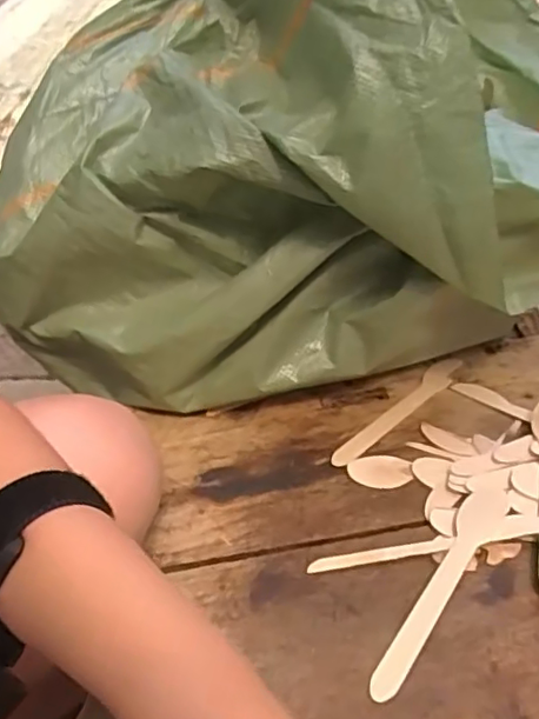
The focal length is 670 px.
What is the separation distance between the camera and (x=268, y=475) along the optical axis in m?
0.483

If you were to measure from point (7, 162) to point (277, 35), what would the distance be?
22.7cm

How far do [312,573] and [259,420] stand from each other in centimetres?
13.5

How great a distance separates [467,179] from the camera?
39.7cm

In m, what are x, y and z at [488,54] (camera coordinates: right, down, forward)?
(0.216, -0.300, 0.643)

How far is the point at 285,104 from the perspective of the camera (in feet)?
1.470

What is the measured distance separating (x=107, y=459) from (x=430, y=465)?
0.239 m

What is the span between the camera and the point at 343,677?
1.241ft

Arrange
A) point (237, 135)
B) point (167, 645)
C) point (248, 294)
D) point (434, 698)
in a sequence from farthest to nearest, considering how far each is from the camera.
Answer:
1. point (248, 294)
2. point (237, 135)
3. point (434, 698)
4. point (167, 645)

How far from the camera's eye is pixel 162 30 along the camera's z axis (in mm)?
553

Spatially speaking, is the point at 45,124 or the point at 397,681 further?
the point at 45,124

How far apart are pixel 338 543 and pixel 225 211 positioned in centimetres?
24.3

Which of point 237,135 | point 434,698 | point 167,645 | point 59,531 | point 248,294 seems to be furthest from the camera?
point 248,294

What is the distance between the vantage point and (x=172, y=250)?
493mm

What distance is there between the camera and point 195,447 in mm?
503

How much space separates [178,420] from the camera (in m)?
0.523

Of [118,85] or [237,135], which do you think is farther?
[118,85]

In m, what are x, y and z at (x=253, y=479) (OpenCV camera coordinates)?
(-0.011, 0.084, 0.480)

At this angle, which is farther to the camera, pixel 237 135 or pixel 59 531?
pixel 237 135

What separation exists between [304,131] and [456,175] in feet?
0.324

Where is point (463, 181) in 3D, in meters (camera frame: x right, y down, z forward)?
(0.116, -0.107, 0.398)

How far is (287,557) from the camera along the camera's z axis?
434mm
